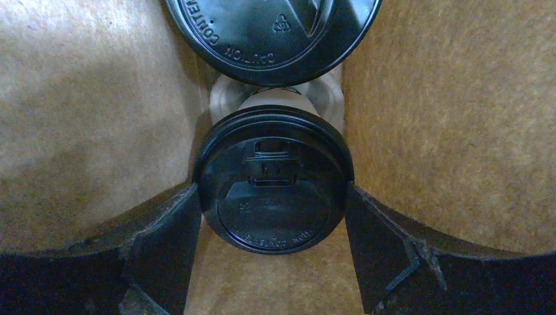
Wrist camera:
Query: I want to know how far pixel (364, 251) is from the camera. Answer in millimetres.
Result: Close to 111 mm.
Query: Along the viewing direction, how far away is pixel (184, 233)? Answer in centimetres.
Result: Looks like 11.3 cm.
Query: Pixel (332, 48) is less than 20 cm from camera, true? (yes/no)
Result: Yes
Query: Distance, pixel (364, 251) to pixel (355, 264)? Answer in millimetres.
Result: Roughly 17 mm.
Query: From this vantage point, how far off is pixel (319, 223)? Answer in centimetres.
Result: Roughly 14.7 cm.
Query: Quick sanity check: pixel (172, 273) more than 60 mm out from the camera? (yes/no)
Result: Yes
